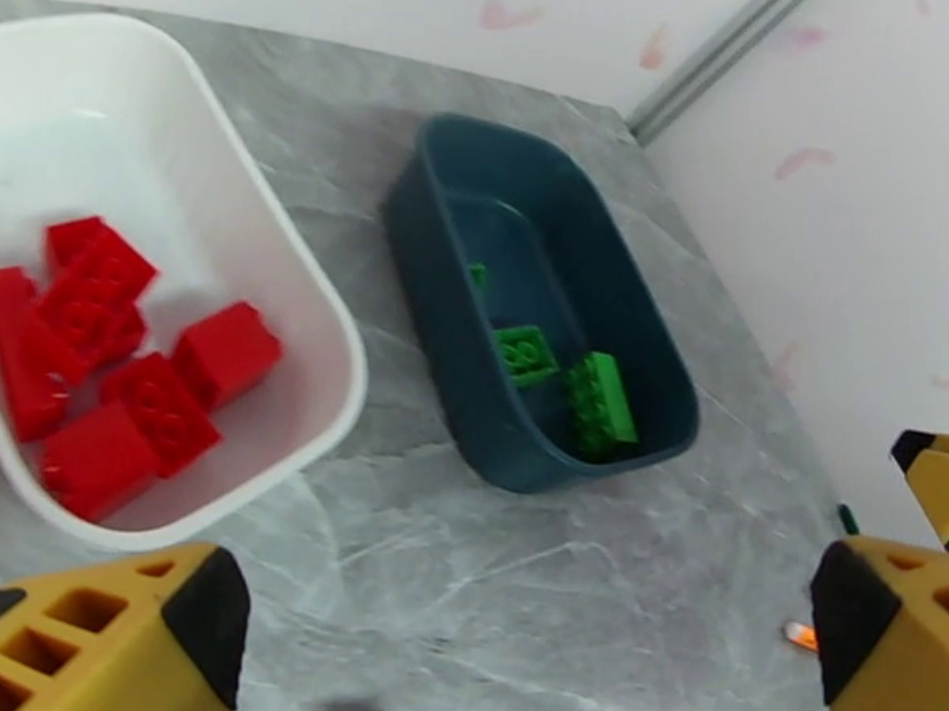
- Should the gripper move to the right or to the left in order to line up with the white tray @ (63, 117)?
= left
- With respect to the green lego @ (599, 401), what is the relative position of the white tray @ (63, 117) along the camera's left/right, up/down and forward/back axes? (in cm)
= left 29, up 17, back 13
